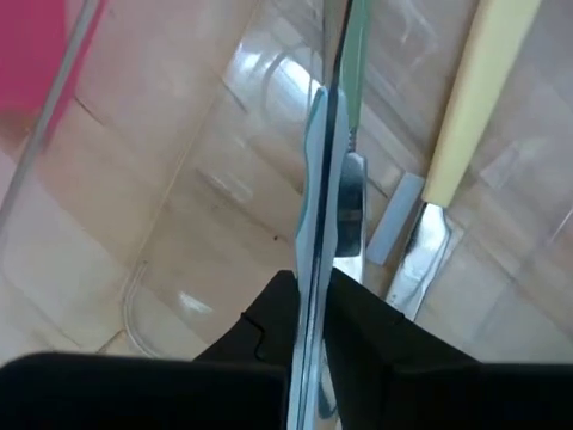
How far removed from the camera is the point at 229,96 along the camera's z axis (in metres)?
0.16

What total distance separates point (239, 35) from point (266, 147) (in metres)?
0.05

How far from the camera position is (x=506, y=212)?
0.16m

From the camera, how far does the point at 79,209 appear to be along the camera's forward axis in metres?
0.17

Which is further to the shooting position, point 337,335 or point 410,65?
point 410,65

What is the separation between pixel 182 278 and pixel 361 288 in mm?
103

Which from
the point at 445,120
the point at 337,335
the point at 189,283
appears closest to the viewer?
the point at 337,335

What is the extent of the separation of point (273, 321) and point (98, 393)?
0.133 ft

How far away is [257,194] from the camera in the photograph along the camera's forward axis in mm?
164

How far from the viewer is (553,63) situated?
6.05 inches

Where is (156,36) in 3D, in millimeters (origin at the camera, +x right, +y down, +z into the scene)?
(-53, -73, 155)

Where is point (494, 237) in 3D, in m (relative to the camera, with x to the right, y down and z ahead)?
(0.087, 0.009, 0.164)

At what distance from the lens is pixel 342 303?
82 millimetres

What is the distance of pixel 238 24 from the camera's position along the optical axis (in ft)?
0.50

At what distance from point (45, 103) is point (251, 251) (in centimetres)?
10.8

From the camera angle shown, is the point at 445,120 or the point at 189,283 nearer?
the point at 445,120

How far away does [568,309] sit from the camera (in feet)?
0.55

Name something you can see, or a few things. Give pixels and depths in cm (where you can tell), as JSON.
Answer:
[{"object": "yellow-handled knife", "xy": [476, 97], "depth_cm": 14.6}, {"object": "slim green-handled knife", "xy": [334, 155]}]
